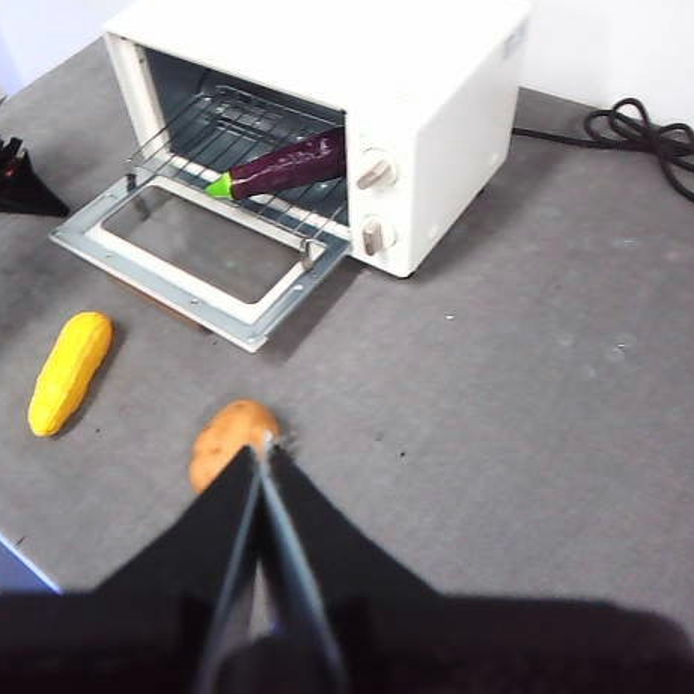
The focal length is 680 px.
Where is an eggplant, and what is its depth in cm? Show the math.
Location: (285, 166)
Edge pixels: (272, 152), (285, 189)
Apparent span = √((285 − 272)² + (189 − 152)²) = 39 px
Real span ≈ 3.7 cm
Distance from the camera = focal length × real span / apparent span = 680 × 3.7 / 39 = 64.5 cm
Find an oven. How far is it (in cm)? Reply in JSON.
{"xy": [402, 79], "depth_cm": 55.7}
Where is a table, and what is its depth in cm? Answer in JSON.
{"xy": [553, 348], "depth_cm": 62.1}
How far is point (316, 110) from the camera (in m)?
0.788
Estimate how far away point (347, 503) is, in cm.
55.8
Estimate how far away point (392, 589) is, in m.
0.080
